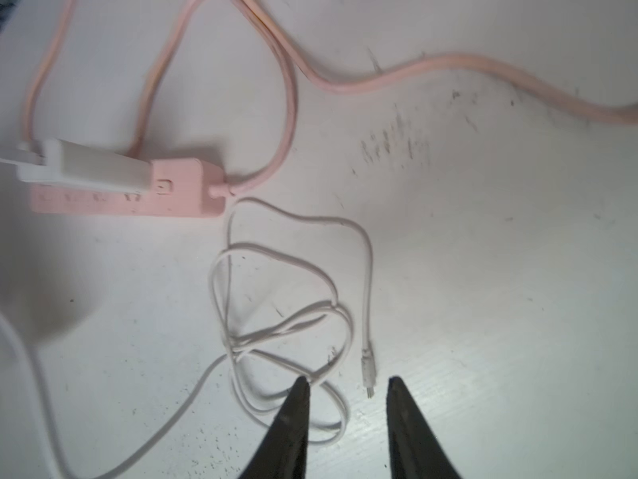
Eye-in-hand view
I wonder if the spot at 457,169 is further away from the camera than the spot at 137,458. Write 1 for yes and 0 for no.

0

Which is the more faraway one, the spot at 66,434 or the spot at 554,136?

the spot at 66,434

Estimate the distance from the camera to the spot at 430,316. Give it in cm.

around 17.6 cm

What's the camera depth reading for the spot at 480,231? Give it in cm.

around 16.2 cm

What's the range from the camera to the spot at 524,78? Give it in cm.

around 14.8 cm

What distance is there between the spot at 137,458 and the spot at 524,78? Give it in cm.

around 45.0 cm

